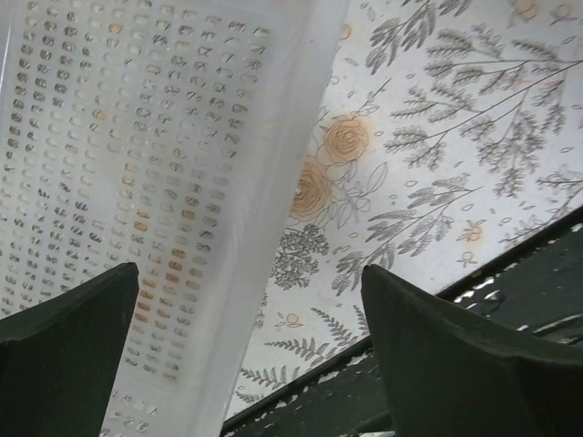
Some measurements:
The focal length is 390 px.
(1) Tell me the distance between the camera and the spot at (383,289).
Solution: 13.1 centimeters
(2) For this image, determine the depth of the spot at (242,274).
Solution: 27.0 centimeters
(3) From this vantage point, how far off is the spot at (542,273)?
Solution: 25.1 centimeters
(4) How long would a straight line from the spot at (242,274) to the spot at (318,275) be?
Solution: 5.2 centimeters
